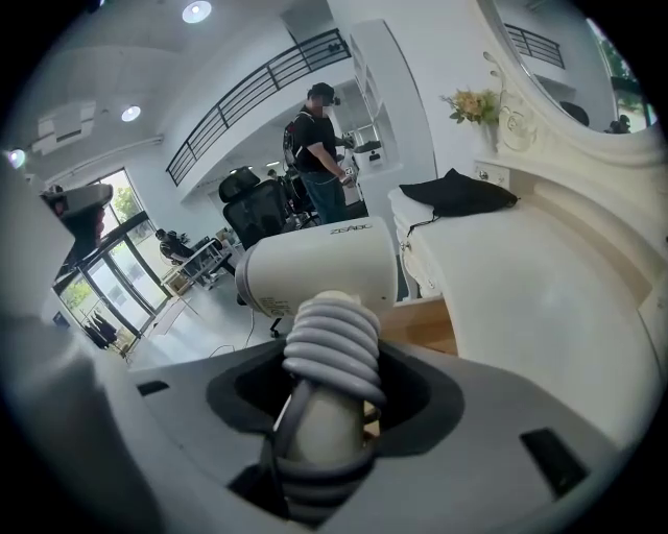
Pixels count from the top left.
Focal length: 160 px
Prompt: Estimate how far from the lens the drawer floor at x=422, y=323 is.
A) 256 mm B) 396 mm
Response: A) 256 mm

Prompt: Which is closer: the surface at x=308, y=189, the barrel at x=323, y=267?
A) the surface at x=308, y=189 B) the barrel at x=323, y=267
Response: B) the barrel at x=323, y=267

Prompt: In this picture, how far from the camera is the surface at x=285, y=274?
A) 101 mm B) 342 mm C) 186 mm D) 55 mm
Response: A) 101 mm

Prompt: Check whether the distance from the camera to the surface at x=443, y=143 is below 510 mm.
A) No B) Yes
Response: A) No

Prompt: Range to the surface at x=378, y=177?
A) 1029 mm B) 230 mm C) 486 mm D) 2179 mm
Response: A) 1029 mm

